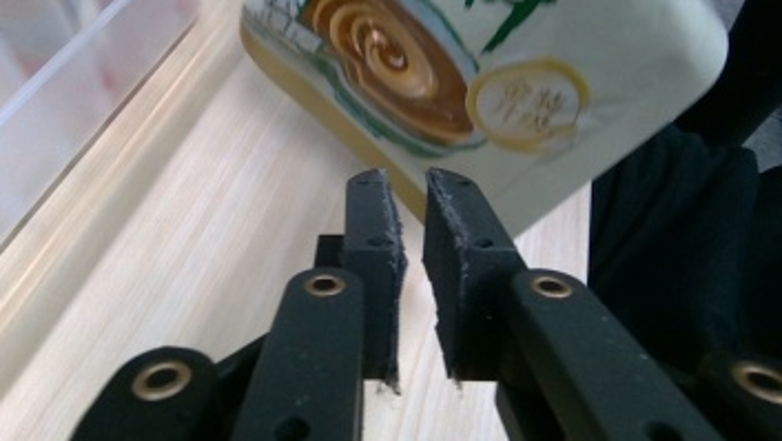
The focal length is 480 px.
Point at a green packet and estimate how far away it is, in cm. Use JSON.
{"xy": [495, 43], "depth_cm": 13.0}
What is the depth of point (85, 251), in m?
0.168
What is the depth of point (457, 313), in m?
0.080
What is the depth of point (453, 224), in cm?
8.8
